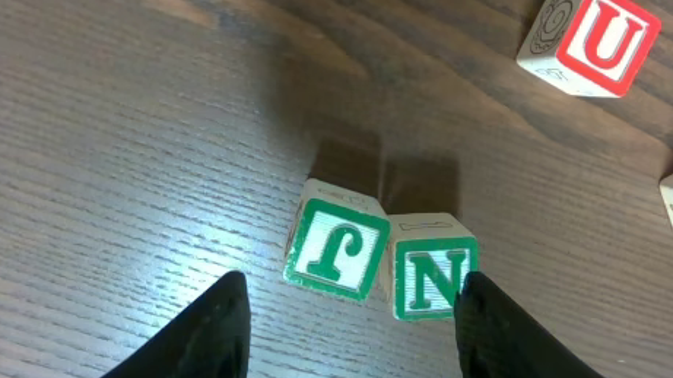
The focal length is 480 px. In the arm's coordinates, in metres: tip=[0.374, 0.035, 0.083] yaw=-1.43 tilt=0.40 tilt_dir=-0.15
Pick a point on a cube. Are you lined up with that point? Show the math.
Cube: at (337, 240)
Going straight down, the gripper lands at: (322, 221)
Gap right in the picture ≈ 0.005 m
Gap up in the picture ≈ -0.007 m
Picture right, in the arm's axes = (cos(yaw), sin(yaw)) = (cos(-1.43), sin(-1.43)) = (0.140, -0.990)
Picture up, in the arm's axes = (-sin(yaw), cos(yaw)) = (0.990, 0.140)
Move = gap right × picture right + gap up × picture up = 0.005 × (0.140, -0.990) + (-0.007) × (0.990, 0.140) = (-0.006, -0.006) m
Target = tip + move = (0.374, 0.035) + (-0.006, -0.006) = (0.368, 0.029) m
Length of the move = √((-0.006)² + (-0.006)²) = 0.008 m
Lined up (within 0.02 m)? 0.008 < 0.02, so yes
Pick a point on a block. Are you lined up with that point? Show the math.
Block: at (584, 51)
Going straight down, the gripper lands at: (322, 221)
Gap right in the picture ≈ 0.088 m
Gap up in the picture ≈ 0.057 m
Picture right, in the arm's axes = (cos(yaw), sin(yaw)) = (cos(-1.43), sin(-1.43)) = (0.140, -0.990)
Picture up, in the arm's axes = (-sin(yaw), cos(yaw)) = (0.990, 0.140)
Move = gap right × picture right + gap up × picture up = 0.088 × (0.140, -0.990) + 0.057 × (0.990, 0.140) = (0.069, -0.079) m
Target = tip + move = (0.374, 0.035) + (0.069, -0.079) = (0.443, -0.044) m
Length of the move = √(0.069² + (-0.079)²) = 0.105 m
Lined up (within 0.02 m)? 0.105 ≥ 0.02, so no
